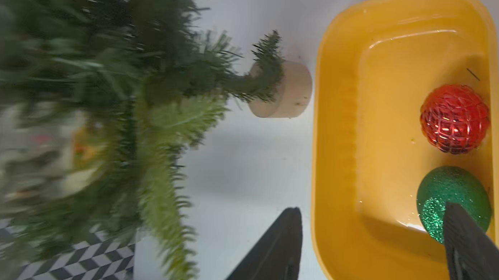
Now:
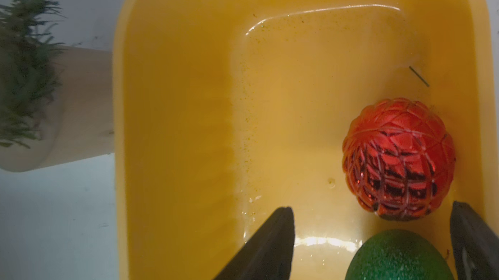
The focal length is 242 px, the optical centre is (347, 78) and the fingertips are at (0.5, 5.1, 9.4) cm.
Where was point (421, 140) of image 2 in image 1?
[463, 102]
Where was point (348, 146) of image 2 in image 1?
[423, 108]
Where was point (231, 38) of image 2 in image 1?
[359, 53]
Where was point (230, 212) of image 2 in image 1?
[353, 153]
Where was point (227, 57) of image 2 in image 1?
[356, 64]
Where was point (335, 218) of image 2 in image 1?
[414, 162]
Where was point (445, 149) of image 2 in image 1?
[479, 108]
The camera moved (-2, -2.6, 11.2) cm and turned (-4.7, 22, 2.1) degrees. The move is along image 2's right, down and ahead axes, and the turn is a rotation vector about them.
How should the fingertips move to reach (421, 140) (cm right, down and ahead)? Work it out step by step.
Match in image 1: (463, 102)
Lens distortion: small
Corrected for the turn = (463, 102) rotated by (4.7, -22, -2.1) degrees = (362, 78)
Disparity in y = 78 - 140 = -62 px
Pixels from centre = 78 - 78 = 0 px
Depth = (focal length · move down - pixels from centre · move ahead) / disparity = (242 · (-2.6) - 0 · 11.2) / (-62) = (-629.2 - 0) / (-62) = -629.2 / (-62) = 10.1 cm
Right of the camera ≈ 3.1 cm
Down from the camera ≈ 2.4 cm
Offset = (right, down, depth) - fingertips = (3.1, 2.4, 10.1) - (0.5, 5.1, 9.4) = (2.6, -2.7, 0.7) cm
Between the fingers? no
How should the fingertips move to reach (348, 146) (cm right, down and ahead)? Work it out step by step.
Match in image 1: (423, 108)
Lens distortion: small
Corrected for the turn = (423, 108) rotated by (4.7, -22, -2.1) degrees = (328, 86)
Disparity in y = 86 - 146 = -60 px
Pixels from centre = 86 - 78 = 8 px
Depth = (focal length · move down - pixels from centre · move ahead) / disparity = (242 · (-2.6) - 8 · 11.2) / (-60) = (-629.2 - 89.6) / (-60) = -718.8 / (-60) = 12.0 cm
Right of the camera ≈ 0.1 cm
Down from the camera ≈ 3.1 cm
Offset = (right, down, depth) - fingertips = (0.1, 3.1, 12.0) - (0.5, 5.1, 9.4) = (-0.4, -2.0, 2.6) cm
Between the fingers? no
